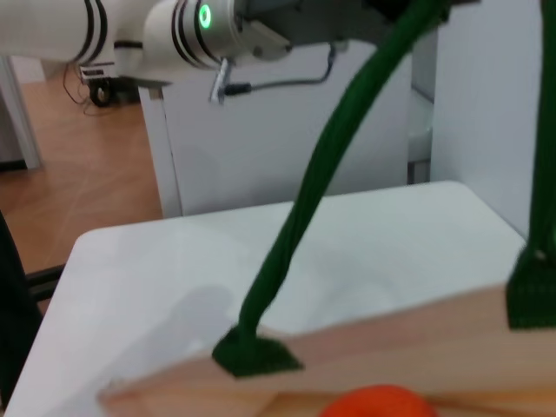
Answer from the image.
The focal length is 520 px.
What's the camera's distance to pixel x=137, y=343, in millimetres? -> 602 millimetres.
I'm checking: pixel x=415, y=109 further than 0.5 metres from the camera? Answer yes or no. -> Yes.
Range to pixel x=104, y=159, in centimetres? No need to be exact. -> 310 centimetres.
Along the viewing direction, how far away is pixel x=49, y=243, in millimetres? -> 2269 millimetres.
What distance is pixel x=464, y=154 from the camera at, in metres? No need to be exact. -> 0.88 metres.
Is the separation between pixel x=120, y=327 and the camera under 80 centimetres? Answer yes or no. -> Yes.
